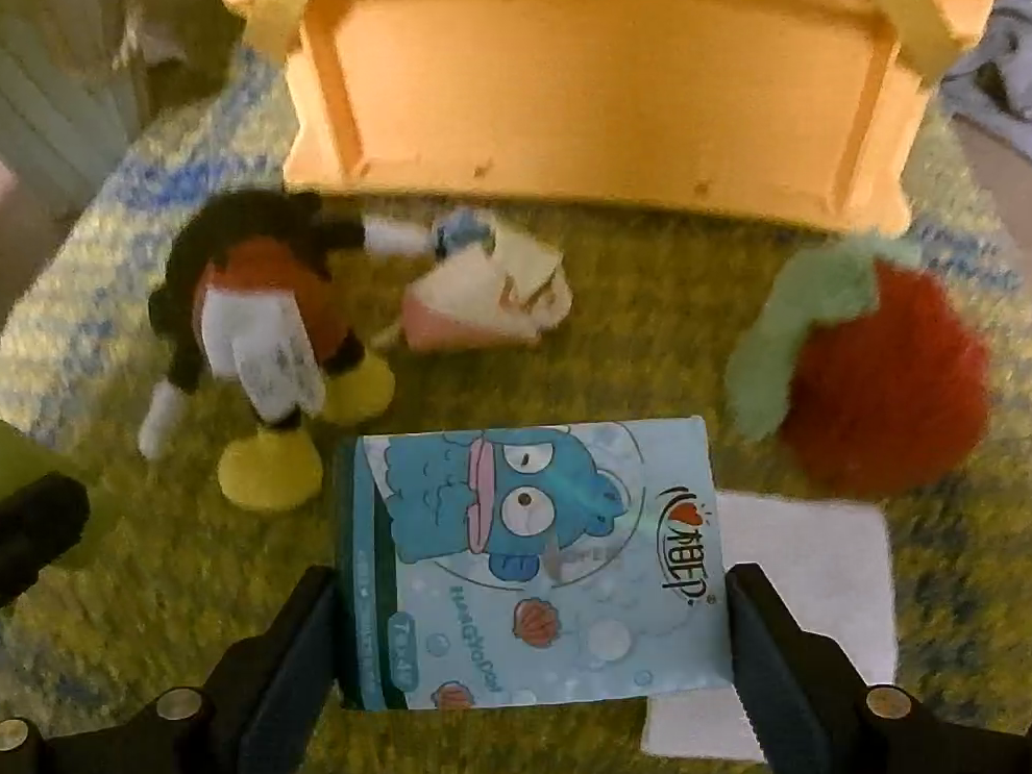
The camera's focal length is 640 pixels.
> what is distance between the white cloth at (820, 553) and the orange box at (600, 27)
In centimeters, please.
19.3 centimeters
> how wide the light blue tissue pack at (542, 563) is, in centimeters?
6.8 centimeters
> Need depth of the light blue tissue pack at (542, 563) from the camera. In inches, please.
4.3 inches
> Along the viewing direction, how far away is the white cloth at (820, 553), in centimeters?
17.7 centimeters
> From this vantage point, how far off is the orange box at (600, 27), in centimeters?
20.2 centimeters
